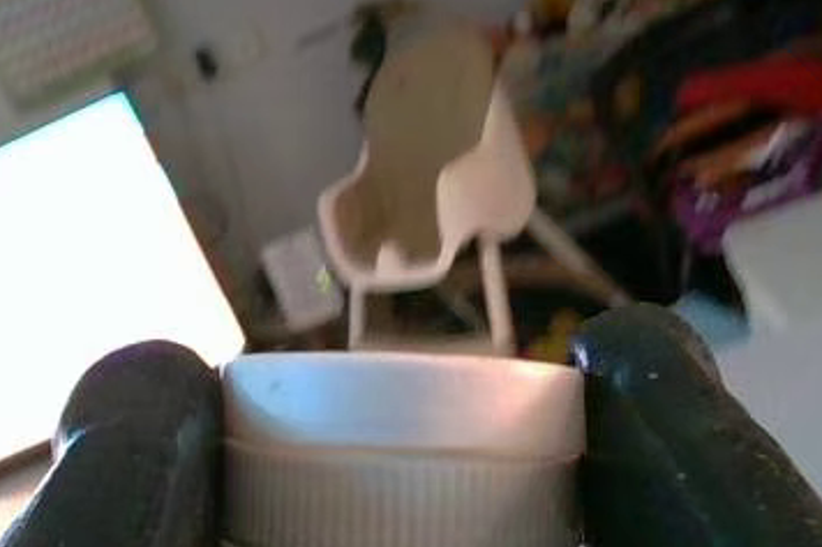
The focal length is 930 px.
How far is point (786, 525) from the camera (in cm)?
6.6
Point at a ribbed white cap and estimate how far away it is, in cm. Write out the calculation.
Position in the image: (400, 448)
Edges: (224, 461), (572, 473)
Size in pixels = sqrt((572 - 224)^2 + (473 - 461)^2) = 348 px
True size ≈ 3.3 cm
Depth = focal length * true size / size in pixels = 930 * 3.3 / 348 = 8.8 cm
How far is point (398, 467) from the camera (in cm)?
8.5
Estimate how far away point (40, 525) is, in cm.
6.8
